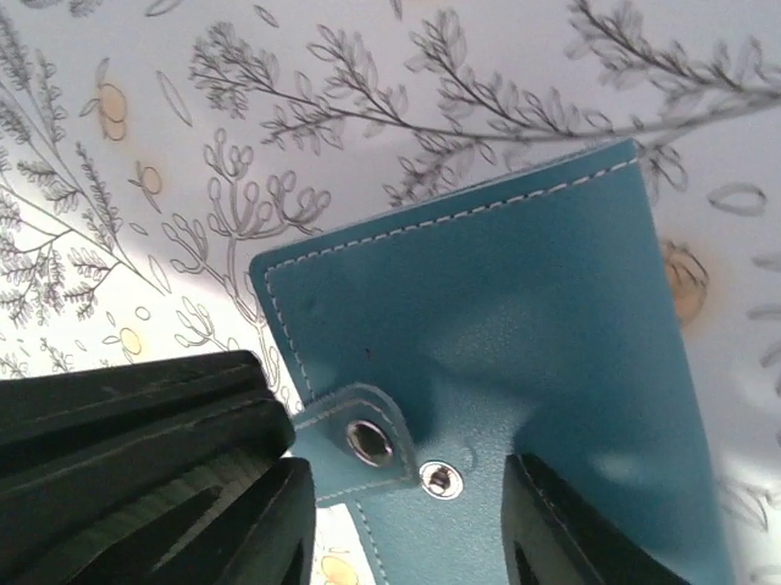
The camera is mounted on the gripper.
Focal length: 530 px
Ignoring sideways offset, the card holder at (476, 307) is ahead of the fingertips along the tool axis by 0.6 centimetres.
Relative to the jaws, the side-to-side position of the card holder at (476, 307) is 1.0 centimetres right.
From the wrist cam's viewpoint, getting the tool on the card holder at (476, 307) means going up.
